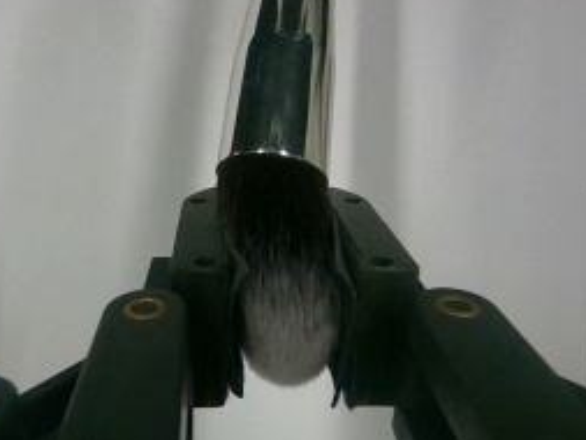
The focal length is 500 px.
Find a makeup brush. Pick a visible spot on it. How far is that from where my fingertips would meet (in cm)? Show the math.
Where the fingertips would meet: at (281, 259), depth ≈ 11.2 cm
Makeup brush: at (272, 181), depth ≈ 9.3 cm
Ahead = object depth − fingertip depth = 9.3 − 11.2 = -1.9 cm
Right of the fingertips ≈ -0.3 cm
Down from the fingertips ≈ -1.5 cm
Total distance = √(ahead² + right² + down²) = √((-1.9)² + (-0.3)² + (-1.5)²) = 2.4 cm
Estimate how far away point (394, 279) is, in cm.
8.1
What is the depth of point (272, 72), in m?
0.094
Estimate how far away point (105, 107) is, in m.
0.203
